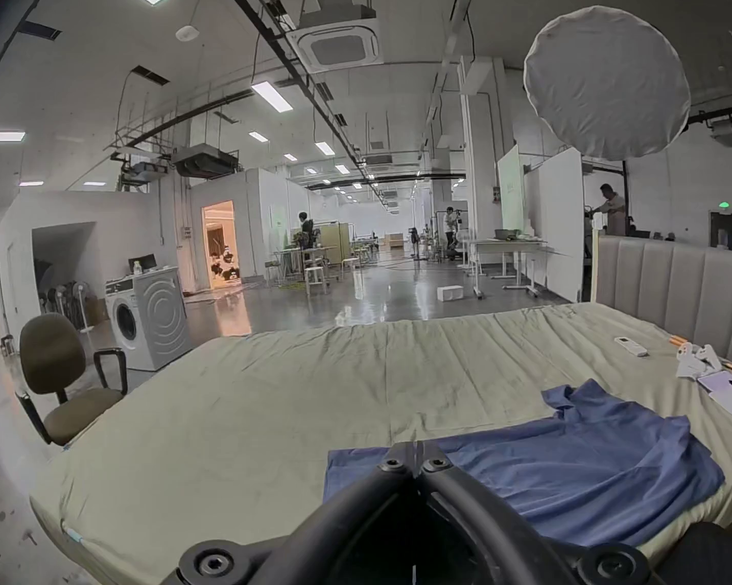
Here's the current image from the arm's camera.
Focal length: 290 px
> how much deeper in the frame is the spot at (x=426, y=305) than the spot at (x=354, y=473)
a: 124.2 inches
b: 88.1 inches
a: 124.2 inches
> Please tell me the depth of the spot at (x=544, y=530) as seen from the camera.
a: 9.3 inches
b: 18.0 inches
a: 9.3 inches
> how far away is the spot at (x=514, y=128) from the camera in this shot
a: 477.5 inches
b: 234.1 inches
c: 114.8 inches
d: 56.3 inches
b: 234.1 inches
